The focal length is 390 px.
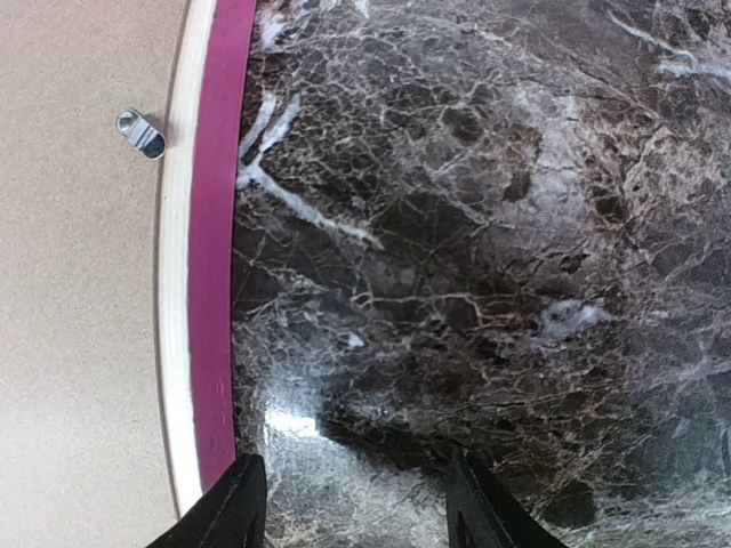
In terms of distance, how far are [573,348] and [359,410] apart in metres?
0.060

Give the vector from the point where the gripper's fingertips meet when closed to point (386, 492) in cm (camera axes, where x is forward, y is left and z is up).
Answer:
(1.0, -0.9, -1.3)

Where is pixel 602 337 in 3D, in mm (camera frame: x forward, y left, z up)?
(81, -60, -15)

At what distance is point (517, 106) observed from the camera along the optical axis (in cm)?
8.4

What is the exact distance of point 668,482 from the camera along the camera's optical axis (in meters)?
0.074

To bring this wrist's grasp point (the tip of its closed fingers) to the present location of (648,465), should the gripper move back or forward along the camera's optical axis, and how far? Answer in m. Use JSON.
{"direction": "back", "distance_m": 0.017}

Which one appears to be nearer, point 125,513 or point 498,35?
point 498,35

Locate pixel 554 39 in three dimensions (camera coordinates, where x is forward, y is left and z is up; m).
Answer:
(0.078, -0.051, 0.060)

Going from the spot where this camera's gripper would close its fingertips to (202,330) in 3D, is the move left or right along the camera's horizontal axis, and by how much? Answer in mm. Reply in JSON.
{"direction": "left", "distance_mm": 44}

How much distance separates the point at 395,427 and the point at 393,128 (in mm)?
80

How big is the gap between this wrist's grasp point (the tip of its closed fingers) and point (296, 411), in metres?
0.028

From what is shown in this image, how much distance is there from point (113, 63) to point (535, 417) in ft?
0.536

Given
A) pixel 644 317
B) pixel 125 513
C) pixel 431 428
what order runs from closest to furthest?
pixel 644 317
pixel 431 428
pixel 125 513

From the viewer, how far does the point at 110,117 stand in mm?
99

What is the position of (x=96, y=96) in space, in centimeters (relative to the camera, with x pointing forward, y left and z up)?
(9.9, 8.4, 5.8)

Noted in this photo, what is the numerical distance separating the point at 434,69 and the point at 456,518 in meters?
0.120

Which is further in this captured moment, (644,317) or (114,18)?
(114,18)

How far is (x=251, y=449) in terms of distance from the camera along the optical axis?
0.394 feet

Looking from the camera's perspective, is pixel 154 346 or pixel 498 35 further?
pixel 154 346

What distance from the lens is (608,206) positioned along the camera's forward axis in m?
0.078

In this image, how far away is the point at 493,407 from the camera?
0.300ft

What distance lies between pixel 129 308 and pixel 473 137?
0.108 metres

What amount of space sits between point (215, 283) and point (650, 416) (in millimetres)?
126

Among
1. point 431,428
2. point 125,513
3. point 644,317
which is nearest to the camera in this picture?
point 644,317

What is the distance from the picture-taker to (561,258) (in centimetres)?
8.4

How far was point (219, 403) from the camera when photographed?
0.114m

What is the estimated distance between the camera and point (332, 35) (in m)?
0.099
